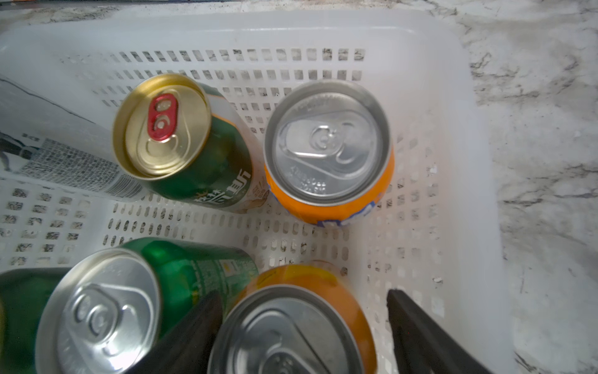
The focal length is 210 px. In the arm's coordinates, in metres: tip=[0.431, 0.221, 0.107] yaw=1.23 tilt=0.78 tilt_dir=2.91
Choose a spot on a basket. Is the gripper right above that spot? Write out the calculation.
Basket: pixel (424, 246)
Where the gripper would land: (301, 305)
Gap right in the picture ~ 0.062 m
Gap up in the picture ~ 0.025 m
Picture right, in the arm's axes = (cos(yaw), sin(yaw)) = (cos(1.23), sin(1.23)) = (0.334, 0.942)
Picture up, in the arm's axes = (-sin(yaw), cos(yaw)) = (-0.942, 0.334)
Move = gap right * picture right + gap up * picture up = 0.062 * (0.334, 0.942) + 0.025 * (-0.942, 0.334) = (-0.003, 0.067) m
New position = tip + move = (0.431, 0.221) + (-0.003, 0.067) = (0.428, 0.288) m
Length of the move = sqrt((-0.003)**2 + 0.067**2) = 0.067 m
Lined up (within 0.02 m)? 0.067 >= 0.02, so no
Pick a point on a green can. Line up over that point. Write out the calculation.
Green can: pixel (185, 144)
Where the gripper would land: (301, 305)
Gap right in the picture ~ -0.051 m
Gap up in the picture ~ 0.066 m
Picture right, in the arm's axes = (cos(yaw), sin(yaw)) = (cos(1.23), sin(1.23)) = (0.334, 0.942)
Picture up, in the arm's axes = (-sin(yaw), cos(yaw)) = (-0.942, 0.334)
Move = gap right * picture right + gap up * picture up = -0.051 * (0.334, 0.942) + 0.066 * (-0.942, 0.334) = (-0.079, -0.026) m
New position = tip + move = (0.431, 0.221) + (-0.079, -0.026) = (0.352, 0.195) m
Length of the move = sqrt((-0.079)**2 + (-0.026)**2) = 0.083 m
Lined up before moving (within 0.02 m)? 0.083 >= 0.02, so no
